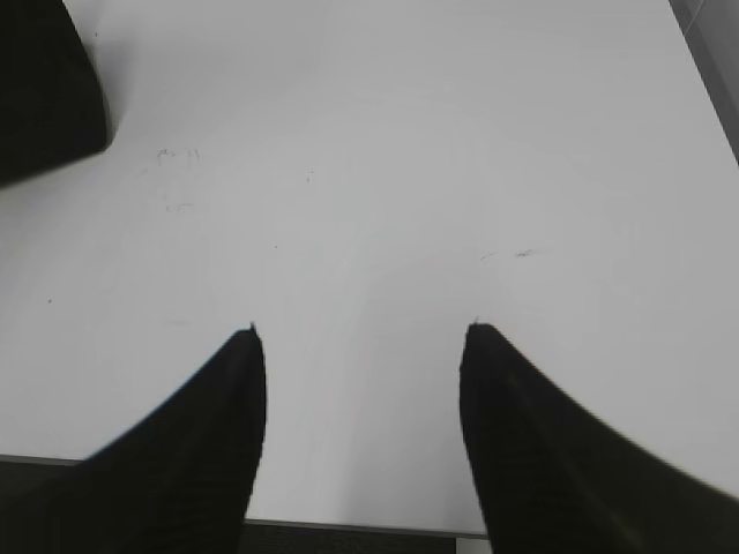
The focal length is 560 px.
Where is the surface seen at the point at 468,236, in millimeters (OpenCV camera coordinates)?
(69, -14, 407)

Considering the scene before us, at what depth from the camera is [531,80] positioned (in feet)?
1.64

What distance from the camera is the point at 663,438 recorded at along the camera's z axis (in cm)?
32.6

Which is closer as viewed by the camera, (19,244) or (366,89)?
(19,244)

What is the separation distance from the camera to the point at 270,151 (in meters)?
0.45

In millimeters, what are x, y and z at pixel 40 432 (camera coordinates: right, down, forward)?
(-191, 102, 329)

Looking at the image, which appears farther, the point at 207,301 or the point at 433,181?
the point at 433,181

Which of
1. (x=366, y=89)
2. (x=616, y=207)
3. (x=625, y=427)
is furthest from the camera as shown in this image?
(x=366, y=89)

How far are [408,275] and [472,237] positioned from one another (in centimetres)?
5.7

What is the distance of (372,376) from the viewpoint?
0.35 metres

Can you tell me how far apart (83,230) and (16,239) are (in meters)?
0.05

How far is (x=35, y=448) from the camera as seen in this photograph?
12.75 inches

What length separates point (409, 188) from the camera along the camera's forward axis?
432 mm

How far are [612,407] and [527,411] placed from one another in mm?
285

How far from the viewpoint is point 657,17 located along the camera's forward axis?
550mm

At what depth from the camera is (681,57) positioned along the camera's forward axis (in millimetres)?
518

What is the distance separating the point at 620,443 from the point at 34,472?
13.35 inches
